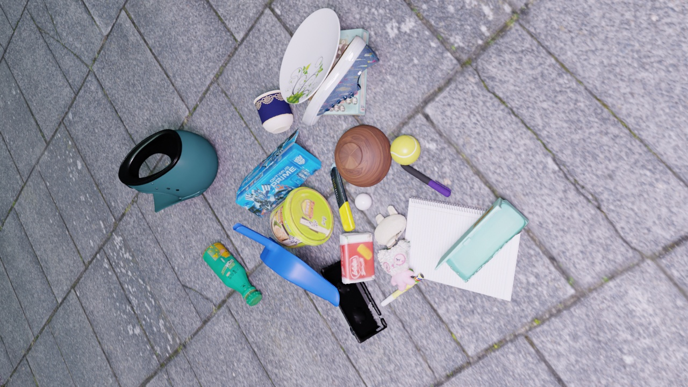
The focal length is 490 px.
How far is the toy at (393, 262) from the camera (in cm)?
110.5
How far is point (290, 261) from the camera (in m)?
1.103
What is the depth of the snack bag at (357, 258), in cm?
115.1
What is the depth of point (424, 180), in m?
1.073
